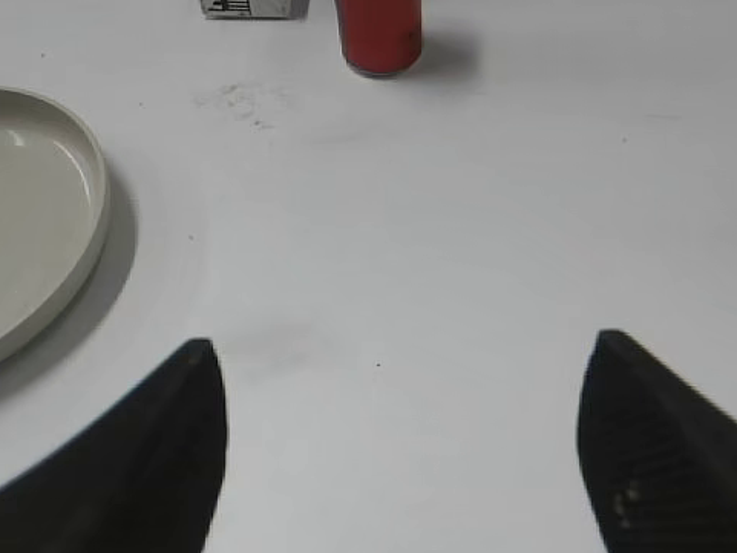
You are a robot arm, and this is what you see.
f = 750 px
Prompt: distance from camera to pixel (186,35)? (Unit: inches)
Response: I'd say 21.2 inches.

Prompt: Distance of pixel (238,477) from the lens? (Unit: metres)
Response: Depth: 0.350 metres.

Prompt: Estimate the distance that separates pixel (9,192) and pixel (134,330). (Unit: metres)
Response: 0.127 metres

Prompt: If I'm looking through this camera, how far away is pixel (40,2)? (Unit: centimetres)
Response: Around 57.5 centimetres.

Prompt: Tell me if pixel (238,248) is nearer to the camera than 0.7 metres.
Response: Yes.

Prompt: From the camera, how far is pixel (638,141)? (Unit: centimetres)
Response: The camera is 44.5 centimetres from pixel (638,141).

